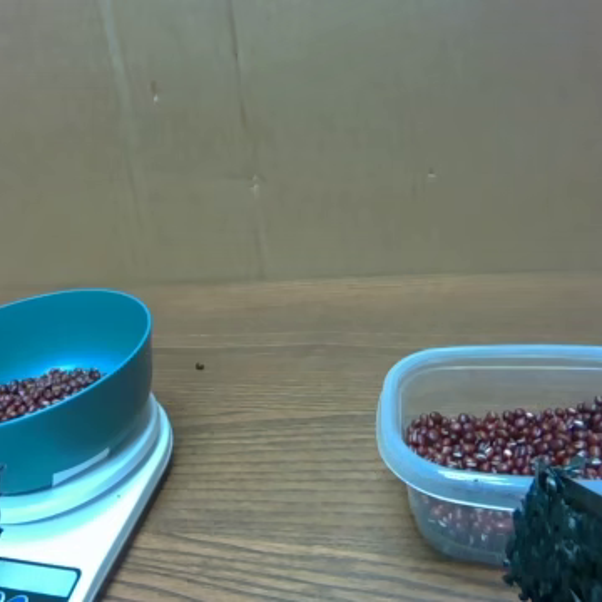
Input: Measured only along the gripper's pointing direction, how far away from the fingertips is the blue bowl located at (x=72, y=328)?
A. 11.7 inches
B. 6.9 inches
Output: A. 11.7 inches
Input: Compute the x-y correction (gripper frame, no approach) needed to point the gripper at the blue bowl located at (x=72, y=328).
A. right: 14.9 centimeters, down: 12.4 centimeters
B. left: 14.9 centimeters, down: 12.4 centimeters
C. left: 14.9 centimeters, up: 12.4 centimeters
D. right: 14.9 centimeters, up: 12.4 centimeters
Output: B. left: 14.9 centimeters, down: 12.4 centimeters
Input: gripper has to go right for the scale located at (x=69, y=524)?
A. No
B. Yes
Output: A. No
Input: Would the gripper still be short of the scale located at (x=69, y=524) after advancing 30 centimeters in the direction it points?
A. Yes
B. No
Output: B. No
